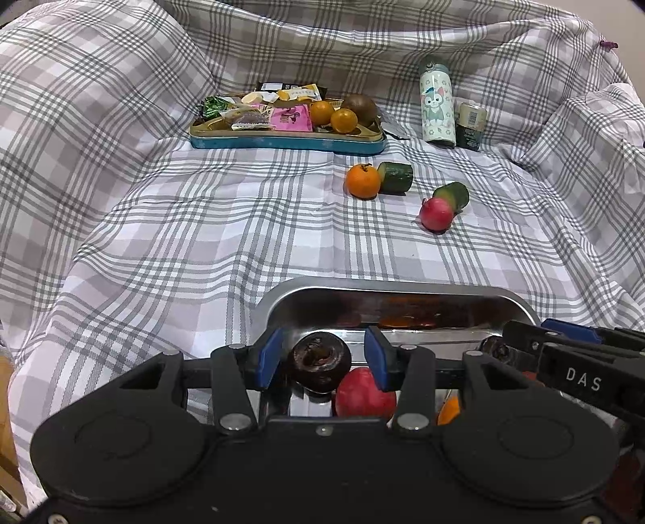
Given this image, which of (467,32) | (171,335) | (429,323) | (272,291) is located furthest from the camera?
(467,32)

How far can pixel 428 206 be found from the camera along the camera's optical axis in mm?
299

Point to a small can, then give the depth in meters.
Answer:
[469,125], 0.483 meters

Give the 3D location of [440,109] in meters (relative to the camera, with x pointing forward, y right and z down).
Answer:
(0.468, 0.209, -0.278)

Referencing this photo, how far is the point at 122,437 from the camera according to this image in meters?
0.04

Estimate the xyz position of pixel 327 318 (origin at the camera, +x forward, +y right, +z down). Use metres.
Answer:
(0.235, 0.001, 0.044)

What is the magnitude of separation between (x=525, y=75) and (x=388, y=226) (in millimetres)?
475

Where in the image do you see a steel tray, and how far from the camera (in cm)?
(383, 284), 23.6 cm

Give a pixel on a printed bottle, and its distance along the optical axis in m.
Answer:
(437, 107), 0.469 m

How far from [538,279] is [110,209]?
527mm

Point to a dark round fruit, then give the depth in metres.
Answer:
[320, 362], 0.191 metres

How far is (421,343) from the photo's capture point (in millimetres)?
236

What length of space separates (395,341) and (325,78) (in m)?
0.53

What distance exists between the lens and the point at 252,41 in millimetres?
437

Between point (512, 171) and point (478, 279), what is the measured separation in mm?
317

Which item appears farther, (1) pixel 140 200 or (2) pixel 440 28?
(2) pixel 440 28

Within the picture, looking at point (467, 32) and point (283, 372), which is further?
point (467, 32)

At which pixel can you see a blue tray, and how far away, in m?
(282, 141), 0.395 m

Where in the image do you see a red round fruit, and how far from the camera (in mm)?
(435, 213), 295 mm

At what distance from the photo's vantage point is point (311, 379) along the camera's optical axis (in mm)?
187

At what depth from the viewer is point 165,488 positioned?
36mm

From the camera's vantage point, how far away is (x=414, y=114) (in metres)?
0.55

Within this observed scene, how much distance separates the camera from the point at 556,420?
0.05 metres
